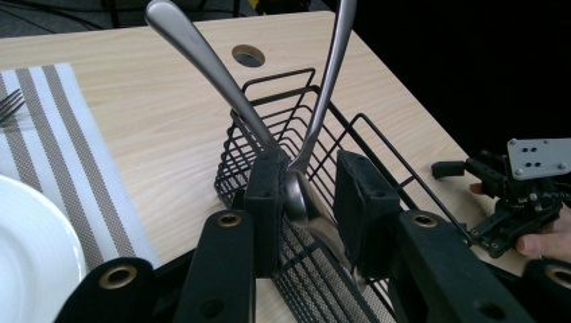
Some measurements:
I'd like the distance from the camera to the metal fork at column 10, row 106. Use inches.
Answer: I'd say 10.7 in.
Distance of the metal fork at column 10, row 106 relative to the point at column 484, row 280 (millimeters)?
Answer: It's about 375 mm.
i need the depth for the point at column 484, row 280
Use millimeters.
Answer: Roughly 53 mm.
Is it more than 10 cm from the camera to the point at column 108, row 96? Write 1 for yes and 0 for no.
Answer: 1
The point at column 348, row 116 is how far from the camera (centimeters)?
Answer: Looks like 42.2 cm.
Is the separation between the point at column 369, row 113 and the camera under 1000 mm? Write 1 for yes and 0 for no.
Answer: 1
